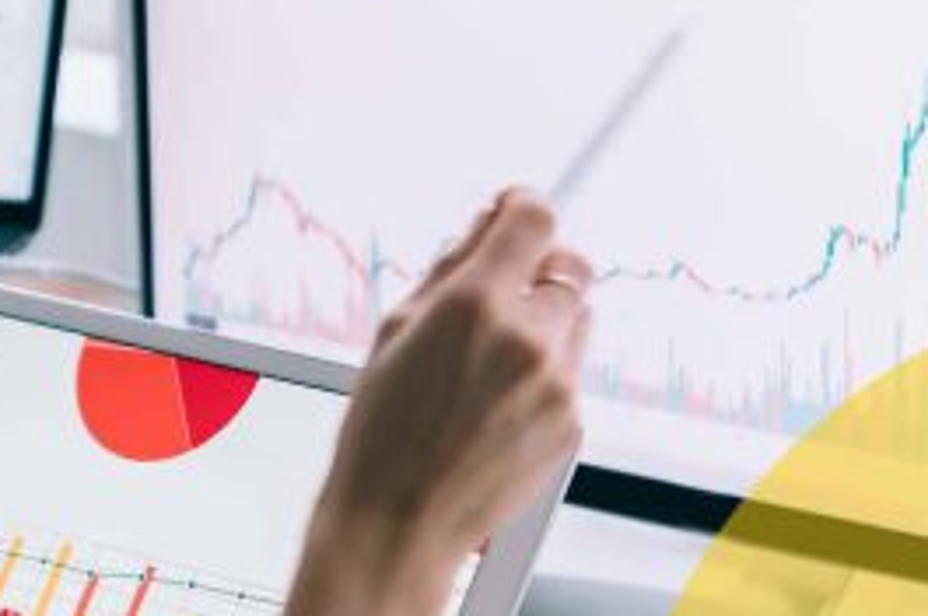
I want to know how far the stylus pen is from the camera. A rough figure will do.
Roughly 116 cm.
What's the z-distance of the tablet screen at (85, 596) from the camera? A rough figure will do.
Somewhere near 113 cm.
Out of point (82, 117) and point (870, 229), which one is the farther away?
Point (82, 117) lies farther out.
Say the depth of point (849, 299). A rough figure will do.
Roughly 114 cm from the viewpoint.
